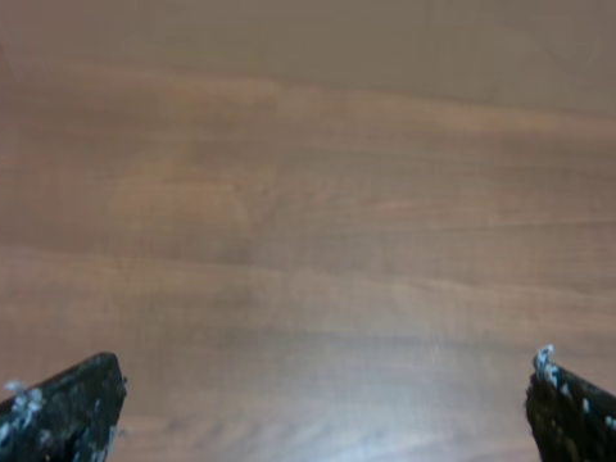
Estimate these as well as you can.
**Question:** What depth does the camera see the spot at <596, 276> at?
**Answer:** 48.3 cm

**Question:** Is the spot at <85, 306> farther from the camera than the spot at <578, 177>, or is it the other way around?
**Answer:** The spot at <578, 177>

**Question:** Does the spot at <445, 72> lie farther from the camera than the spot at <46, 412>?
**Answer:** Yes

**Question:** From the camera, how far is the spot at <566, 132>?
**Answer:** 66.4 cm

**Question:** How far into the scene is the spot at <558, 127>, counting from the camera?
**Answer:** 67.3 cm

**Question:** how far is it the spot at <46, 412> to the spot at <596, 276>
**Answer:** 57.0 cm

